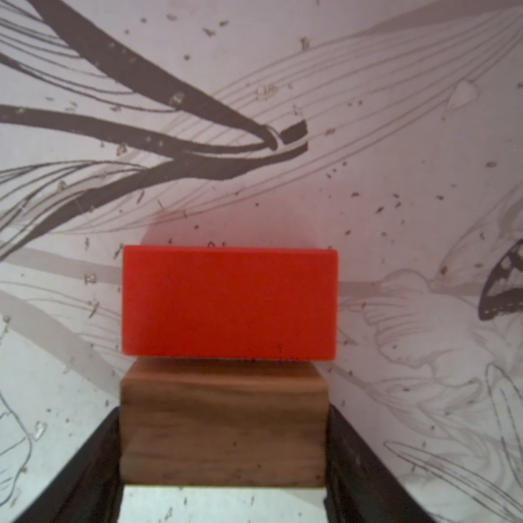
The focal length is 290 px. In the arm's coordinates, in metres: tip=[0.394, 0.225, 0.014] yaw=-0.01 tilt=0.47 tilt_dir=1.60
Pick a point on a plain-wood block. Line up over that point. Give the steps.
Plain-wood block: at (223, 435)
Going straight down, the gripper lands at: (224, 424)
Error right in the picture ≈ 0.000 m
Error up in the picture ≈ 0.004 m
Picture right, in the arm's axes = (cos(yaw), sin(yaw)) = (cos(-0.01), sin(-0.01)) = (1.000, -0.010)
Picture up, in the arm's axes = (-sin(yaw), cos(yaw)) = (0.010, 1.000)
Move = error right · picture right + error up · picture up = 0.000 · (1.000, -0.010) + 0.004 · (0.010, 1.000) = (0.000, 0.004) m
Goal = tip + move = (0.394, 0.225) + (0.000, 0.004) = (0.394, 0.229) m
Distance to move = √(0.000² + 0.004²) = 0.004 m
Lined up before moving (within 0.02 m)? 0.004 < 0.02, so yes
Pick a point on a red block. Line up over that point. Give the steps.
Red block: at (230, 305)
Going straight down, the gripper lands at: (224, 424)
Error right in the picture ≈ 0.002 m
Error up in the picture ≈ 0.038 m
Picture right, in the arm's axes = (cos(yaw), sin(yaw)) = (cos(-0.01), sin(-0.01)) = (1.000, -0.010)
Picture up, in the arm's axes = (-sin(yaw), cos(yaw)) = (0.010, 1.000)
Move = error right · picture right + error up · picture up = 0.002 · (1.000, -0.010) + 0.038 · (0.010, 1.000) = (0.002, 0.038) m
Goal = tip + move = (0.394, 0.225) + (0.002, 0.038) = (0.396, 0.263) m
Distance to move = √(0.002² + 0.038²) = 0.038 m
Lined up before moving (within 0.02 m)? 0.038 ≥ 0.02, so no
